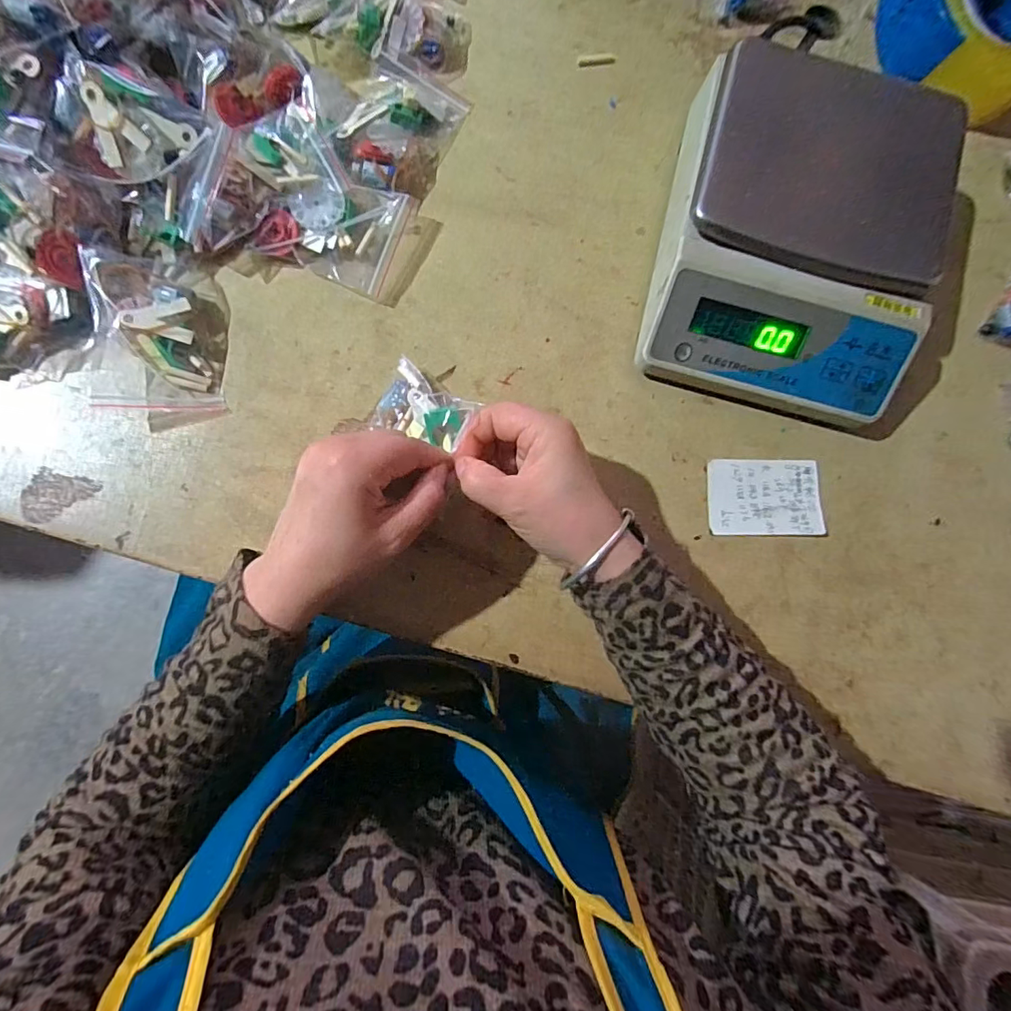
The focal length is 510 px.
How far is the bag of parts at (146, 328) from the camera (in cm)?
36.3
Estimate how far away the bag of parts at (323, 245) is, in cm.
38.6
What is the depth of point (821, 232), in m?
0.337
